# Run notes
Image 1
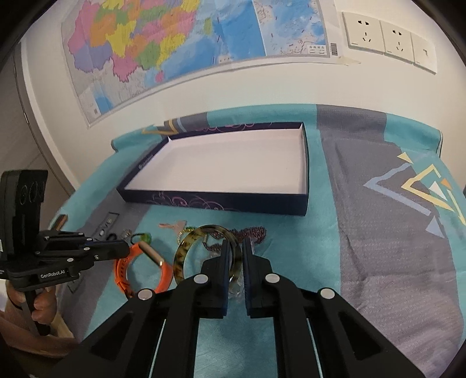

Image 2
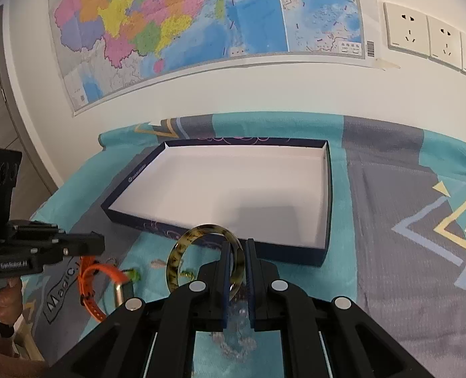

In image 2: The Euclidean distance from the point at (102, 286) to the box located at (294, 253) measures 0.219 meters.
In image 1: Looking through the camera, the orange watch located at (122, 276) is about 0.159 meters away.
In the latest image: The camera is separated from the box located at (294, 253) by 0.164 meters.
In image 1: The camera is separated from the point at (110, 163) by 0.459 meters.
